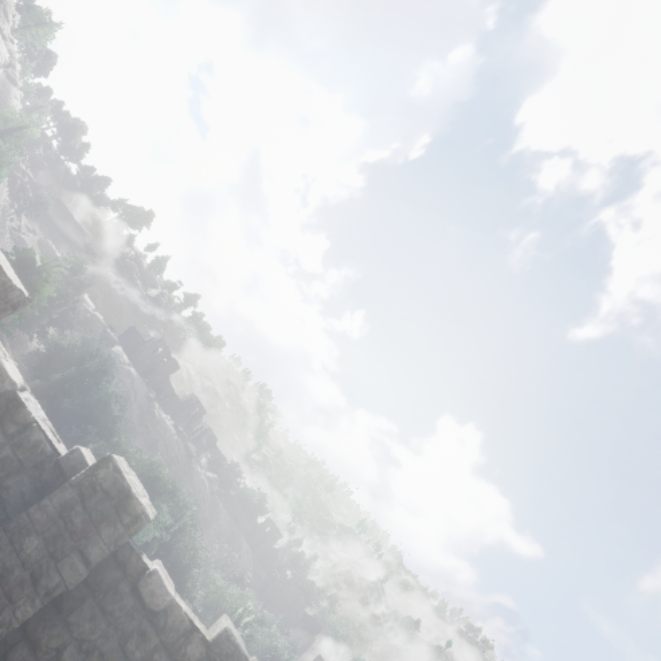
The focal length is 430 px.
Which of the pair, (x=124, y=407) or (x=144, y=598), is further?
(x=124, y=407)

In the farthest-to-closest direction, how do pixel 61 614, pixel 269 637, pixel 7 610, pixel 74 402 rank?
1. pixel 269 637
2. pixel 74 402
3. pixel 61 614
4. pixel 7 610

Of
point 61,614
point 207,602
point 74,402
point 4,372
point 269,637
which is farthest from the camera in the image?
point 269,637

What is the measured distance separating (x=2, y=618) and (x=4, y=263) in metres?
5.94

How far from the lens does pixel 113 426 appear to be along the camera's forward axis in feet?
146

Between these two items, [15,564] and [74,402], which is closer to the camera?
[15,564]

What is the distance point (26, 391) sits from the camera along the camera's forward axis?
7744mm

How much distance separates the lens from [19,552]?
6255mm

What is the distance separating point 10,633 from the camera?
6245mm

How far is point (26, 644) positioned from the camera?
6.25 meters

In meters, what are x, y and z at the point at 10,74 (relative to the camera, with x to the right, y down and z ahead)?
(-43.22, -34.46, 55.95)

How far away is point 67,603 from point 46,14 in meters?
107

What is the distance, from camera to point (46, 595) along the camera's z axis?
618 centimetres

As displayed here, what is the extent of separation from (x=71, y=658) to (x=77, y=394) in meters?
42.2

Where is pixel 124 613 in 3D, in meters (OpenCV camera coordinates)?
(-3.22, 4.36, 6.69)

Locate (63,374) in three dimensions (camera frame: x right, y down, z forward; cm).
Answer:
(-2685, 429, 4255)

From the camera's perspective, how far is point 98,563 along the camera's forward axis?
650 cm

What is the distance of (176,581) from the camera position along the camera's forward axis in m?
47.5

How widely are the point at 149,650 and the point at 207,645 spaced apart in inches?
33.7

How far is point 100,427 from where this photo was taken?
4428 centimetres

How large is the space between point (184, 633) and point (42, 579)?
228 centimetres

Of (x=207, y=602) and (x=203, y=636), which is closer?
(x=203, y=636)

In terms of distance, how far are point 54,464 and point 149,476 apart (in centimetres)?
4053
